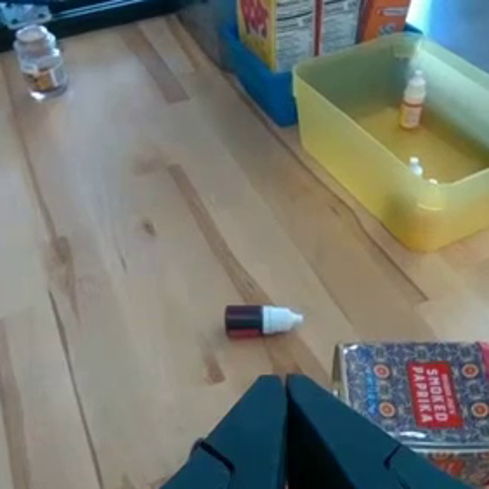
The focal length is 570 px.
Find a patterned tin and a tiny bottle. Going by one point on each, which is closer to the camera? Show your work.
Patterned tin: at (422, 387), depth ~ 28.2 cm
Tiny bottle: at (37, 44), depth ~ 54.2 cm
Depths: 28.2 < 54.2
Closer: patterned tin
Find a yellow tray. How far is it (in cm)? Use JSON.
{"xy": [488, 141], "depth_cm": 45.0}
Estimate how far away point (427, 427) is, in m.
0.267
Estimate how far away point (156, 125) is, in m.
0.525
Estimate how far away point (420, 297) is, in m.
0.377
